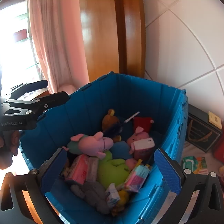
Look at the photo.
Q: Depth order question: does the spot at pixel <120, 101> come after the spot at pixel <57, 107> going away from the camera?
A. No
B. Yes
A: B
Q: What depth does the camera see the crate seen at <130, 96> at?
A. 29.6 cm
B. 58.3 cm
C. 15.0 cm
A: B
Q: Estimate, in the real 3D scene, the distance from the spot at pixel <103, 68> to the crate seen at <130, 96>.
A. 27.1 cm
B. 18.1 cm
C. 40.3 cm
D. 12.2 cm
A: A
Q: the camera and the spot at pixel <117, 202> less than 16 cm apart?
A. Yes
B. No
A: B
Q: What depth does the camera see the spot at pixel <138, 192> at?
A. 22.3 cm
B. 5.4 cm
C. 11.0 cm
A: A
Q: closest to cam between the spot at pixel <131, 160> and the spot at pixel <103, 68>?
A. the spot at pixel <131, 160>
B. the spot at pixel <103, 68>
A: A
